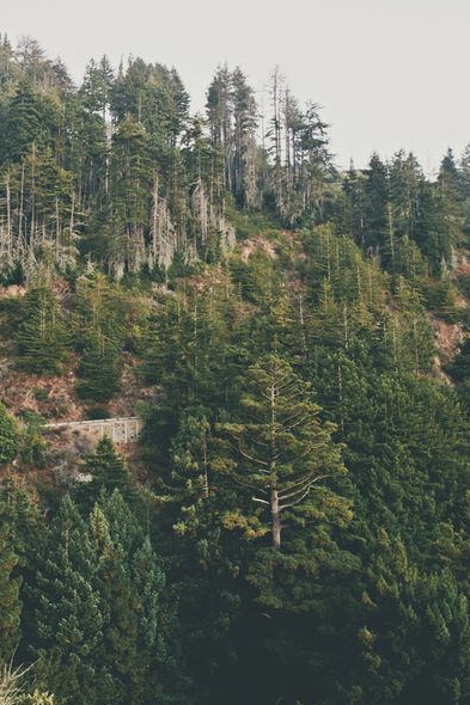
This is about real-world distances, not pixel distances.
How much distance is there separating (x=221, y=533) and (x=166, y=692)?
6335 millimetres

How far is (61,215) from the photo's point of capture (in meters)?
56.9

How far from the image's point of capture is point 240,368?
3536 cm

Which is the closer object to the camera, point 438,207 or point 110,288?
point 110,288

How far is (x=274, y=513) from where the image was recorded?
26380 millimetres

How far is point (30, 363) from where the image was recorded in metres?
42.0

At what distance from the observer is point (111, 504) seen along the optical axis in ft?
89.5

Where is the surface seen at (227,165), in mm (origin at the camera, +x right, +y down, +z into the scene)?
(-905, -23703, 76810)

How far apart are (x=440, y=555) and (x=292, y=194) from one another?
54652 millimetres

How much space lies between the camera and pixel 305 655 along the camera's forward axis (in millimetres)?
23218

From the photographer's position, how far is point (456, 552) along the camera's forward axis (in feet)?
79.6

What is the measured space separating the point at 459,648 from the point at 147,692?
1153cm

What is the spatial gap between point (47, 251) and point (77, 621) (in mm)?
34724

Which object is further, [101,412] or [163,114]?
[163,114]

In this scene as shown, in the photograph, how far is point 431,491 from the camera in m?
28.6

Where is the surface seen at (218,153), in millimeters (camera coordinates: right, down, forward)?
(-1770, -21088, 64196)

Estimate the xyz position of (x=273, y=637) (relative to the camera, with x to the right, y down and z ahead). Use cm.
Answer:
(152, 1134, 2473)

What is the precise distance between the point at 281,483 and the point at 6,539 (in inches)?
462

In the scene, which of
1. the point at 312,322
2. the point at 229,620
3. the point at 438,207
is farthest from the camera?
the point at 438,207

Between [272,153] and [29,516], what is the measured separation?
62.6 m

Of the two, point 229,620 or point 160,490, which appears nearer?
point 229,620

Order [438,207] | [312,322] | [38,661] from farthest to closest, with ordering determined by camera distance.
[438,207] → [312,322] → [38,661]

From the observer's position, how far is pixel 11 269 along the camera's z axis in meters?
49.1
